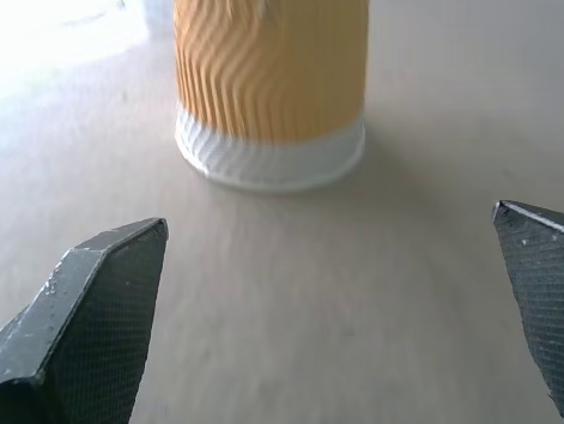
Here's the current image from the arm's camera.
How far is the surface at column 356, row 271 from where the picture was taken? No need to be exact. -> 14 cm.
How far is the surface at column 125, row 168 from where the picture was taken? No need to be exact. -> 18 cm.
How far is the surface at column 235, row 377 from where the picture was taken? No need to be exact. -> 12 cm.
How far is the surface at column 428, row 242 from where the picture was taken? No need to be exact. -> 15 cm.
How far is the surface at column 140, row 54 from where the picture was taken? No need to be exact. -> 25 cm.
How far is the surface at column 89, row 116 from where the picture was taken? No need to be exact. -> 20 cm.
